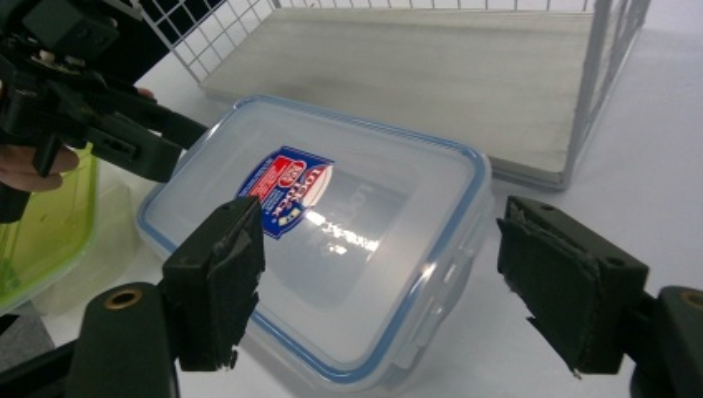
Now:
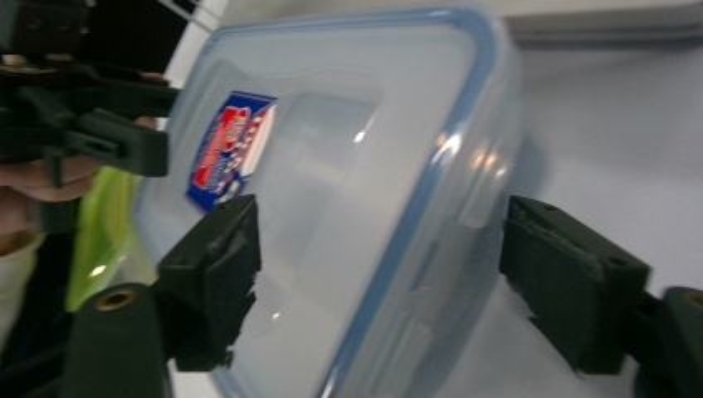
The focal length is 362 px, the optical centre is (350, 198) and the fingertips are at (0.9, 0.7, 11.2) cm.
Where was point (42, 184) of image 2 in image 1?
[19, 170]
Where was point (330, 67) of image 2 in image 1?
[373, 152]
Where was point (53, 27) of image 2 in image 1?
[92, 39]
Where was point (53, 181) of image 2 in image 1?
[41, 169]
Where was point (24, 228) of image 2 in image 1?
out of view
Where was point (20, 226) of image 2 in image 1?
out of view
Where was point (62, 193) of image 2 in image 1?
[37, 183]
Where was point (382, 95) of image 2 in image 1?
[420, 180]
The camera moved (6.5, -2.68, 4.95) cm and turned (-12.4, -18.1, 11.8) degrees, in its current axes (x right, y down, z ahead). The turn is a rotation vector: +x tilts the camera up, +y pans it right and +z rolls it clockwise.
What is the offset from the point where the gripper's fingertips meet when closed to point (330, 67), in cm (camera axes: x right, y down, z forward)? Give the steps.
In image 1: (373, 152)
Lens distortion: small
With the camera's turn undone = (373, 152) rotated by (12.4, 18.1, -11.8) degrees = (478, 45)
Parallax in x = 478 - 330 = 148 px
Pixels from centre = 478 - 350 = 128 px
Depth = (focal length × move right - pixels from centre × move ahead) / parallax = (362 × 6.5 - 128 × 4.95) / 148 = (2353 - 633.6) / 148 = 1719.4 / 148 = 11.6 cm
Right of the camera = (x - centre x) × depth / focal length = (330 - 350) × 11.6 / 362 = -0.6 cm
Down from the camera = (y - centre y) × depth / focal length = (67 - 198) × 11.6 / 362 = -4.2 cm
Offset = (right, down, depth) - fingertips = (-0.6, -4.2, 11.6) - (0.9, 0.7, 11.2) = (-1.5, -4.9, 0.4) cm
If I closed now, would that point be between the fingertips? no
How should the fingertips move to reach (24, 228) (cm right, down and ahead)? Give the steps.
In image 1: out of view, so can't triangulate
Depth ≈ 24.3 cm
Right of the camera ≈ -22.2 cm
Down from the camera ≈ 2.0 cm
Offset = (right, down, depth) - fingertips = (-22.2, 2.0, 24.3) - (0.9, 0.7, 11.2) = (-23.1, 1.3, 13.1) cm
If I closed now, would that point be between the fingertips? no
